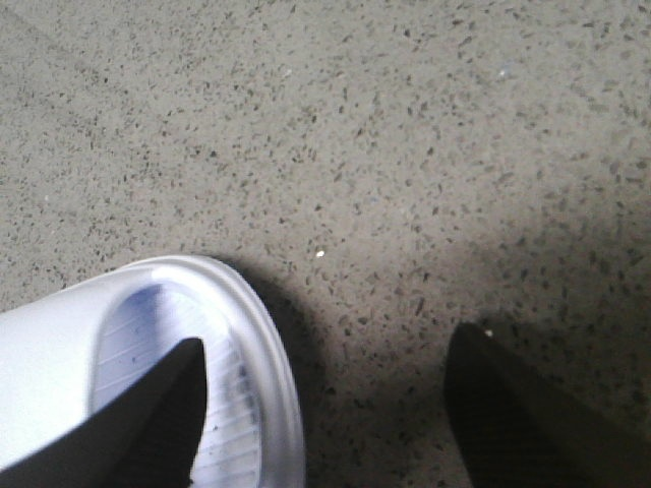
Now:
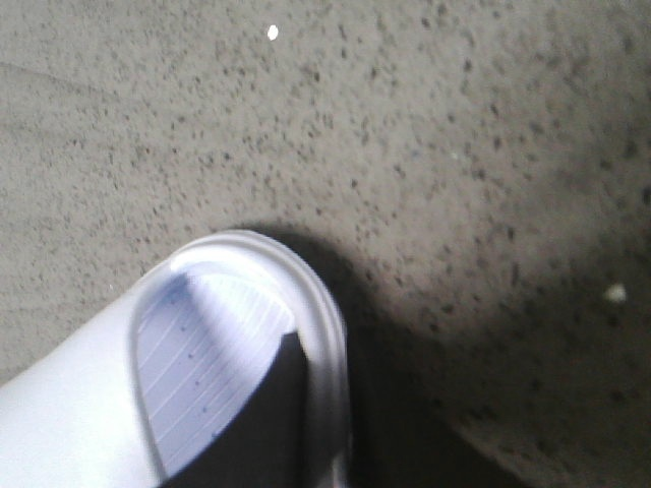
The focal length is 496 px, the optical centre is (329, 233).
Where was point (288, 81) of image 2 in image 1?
[289, 114]
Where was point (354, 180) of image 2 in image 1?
[319, 205]
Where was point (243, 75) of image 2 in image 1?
[251, 96]
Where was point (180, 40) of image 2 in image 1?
[202, 48]
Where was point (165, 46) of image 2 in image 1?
[186, 47]
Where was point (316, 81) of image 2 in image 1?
[312, 122]
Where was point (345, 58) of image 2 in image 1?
[341, 113]
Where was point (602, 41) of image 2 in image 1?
[523, 165]
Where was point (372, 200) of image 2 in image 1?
[329, 224]
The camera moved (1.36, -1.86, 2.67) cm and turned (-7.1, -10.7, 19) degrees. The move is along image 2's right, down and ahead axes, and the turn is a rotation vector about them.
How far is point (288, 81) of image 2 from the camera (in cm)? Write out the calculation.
Match in image 1: (289, 114)
Lens distortion: small
Without the rotation = (289, 114) rotated by (7.1, 10.7, -19) degrees = (332, 53)
Parallax in x = 332 − 288 = 44 px
Pixels from centre = 332 − 329 = 3 px
Depth = (focal length × move right − pixels from centre × move ahead) / parallax = (496 × 1.36 − 3 × 2.67) / 44 = (674.56 − 8.01) / 44 = 666.55 / 44 = 15.1 cm
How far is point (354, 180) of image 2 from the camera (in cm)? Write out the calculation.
Match in image 1: (319, 205)
Lens distortion: small
Without the rotation = (319, 205) rotated by (7.1, 10.7, -19) degrees = (392, 132)
Parallax in y = 132 − 180 = -48 px
Pixels from centre = 132 − 233 = -101 px
Depth = (focal length × move down − pixels from centre × move ahead) / parallax = (496 × (-1.86) − (-101) × 2.67) / (-48) = (-922.56 − (-269.67)) / (-48) = -652.89 / (-48) = 13.6 cm
